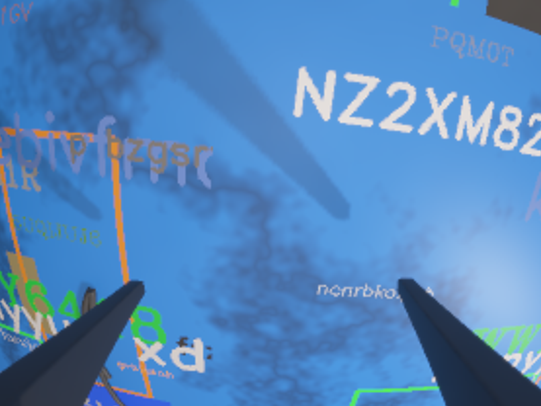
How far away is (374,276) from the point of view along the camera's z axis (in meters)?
0.145

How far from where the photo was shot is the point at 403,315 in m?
0.153

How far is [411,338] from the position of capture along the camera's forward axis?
0.159 m

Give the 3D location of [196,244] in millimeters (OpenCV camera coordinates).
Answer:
(-30, 17, 143)

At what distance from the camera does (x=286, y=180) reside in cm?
13.0

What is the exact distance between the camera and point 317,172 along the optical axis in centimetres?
12.9

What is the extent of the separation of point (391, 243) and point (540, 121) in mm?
82

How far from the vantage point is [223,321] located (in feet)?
0.521

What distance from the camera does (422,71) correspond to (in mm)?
111

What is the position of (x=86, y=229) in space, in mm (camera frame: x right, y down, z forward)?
(-81, 12, 145)

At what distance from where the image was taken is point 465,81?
0.365ft

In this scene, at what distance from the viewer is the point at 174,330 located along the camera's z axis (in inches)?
6.44

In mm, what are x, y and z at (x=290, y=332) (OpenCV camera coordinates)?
(8, 61, 159)
